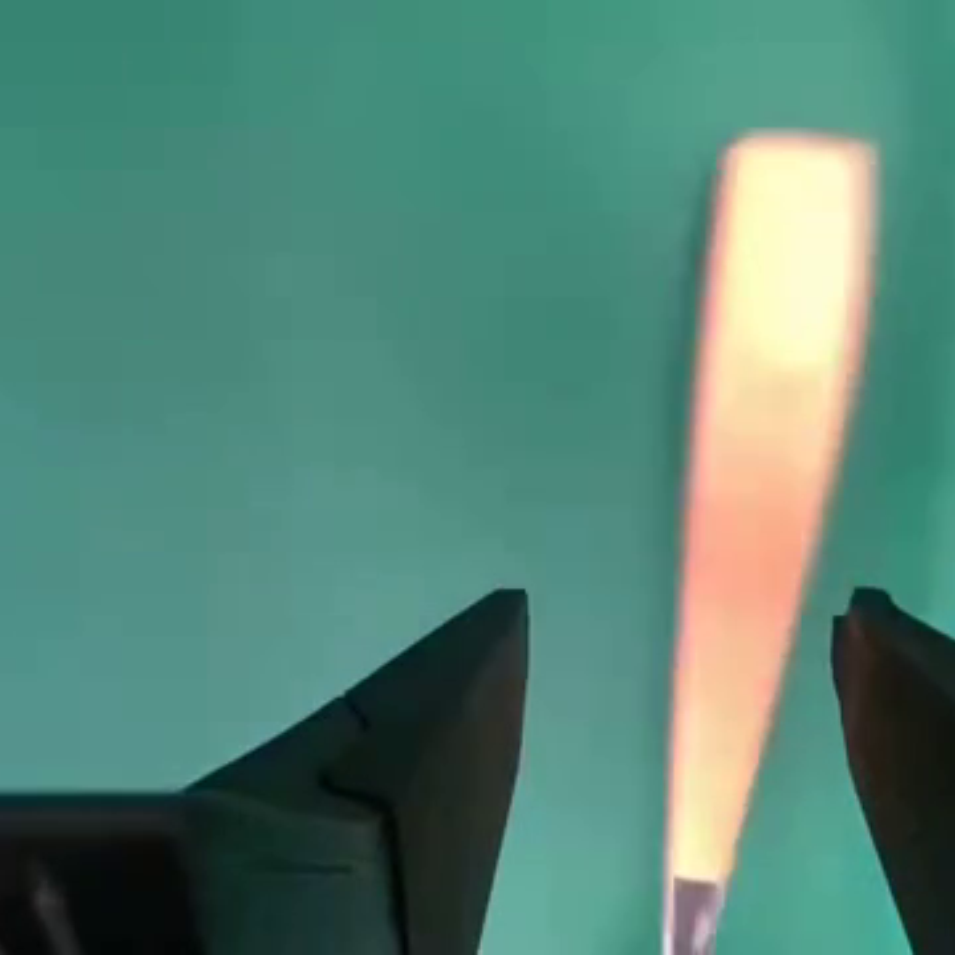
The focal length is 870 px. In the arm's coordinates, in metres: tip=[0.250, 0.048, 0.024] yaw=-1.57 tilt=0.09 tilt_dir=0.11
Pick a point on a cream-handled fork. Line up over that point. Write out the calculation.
Cream-handled fork: pixel (762, 454)
Where the gripper would land: (667, 569)
Gap right in the picture ≈ 0.013 m
Gap up in the picture ≈ 0.018 m
Picture right, in the arm's axes = (cos(yaw), sin(yaw)) = (cos(-1.57), sin(-1.57)) = (0.001, -1.000)
Picture up, in the arm's axes = (-sin(yaw), cos(yaw)) = (1.000, 0.001)
Move = gap right × picture right + gap up × picture up = 0.013 × (0.001, -1.000) + 0.018 × (1.000, 0.001) = (0.018, -0.013) m
New position = tip + move = (0.250, 0.048) + (0.018, -0.013) = (0.268, 0.035) m
Distance to move = √(0.018² + (-0.013)²) = 0.022 m
Lined up before the move (within 0.02 m)? 0.022 ≥ 0.02, so no
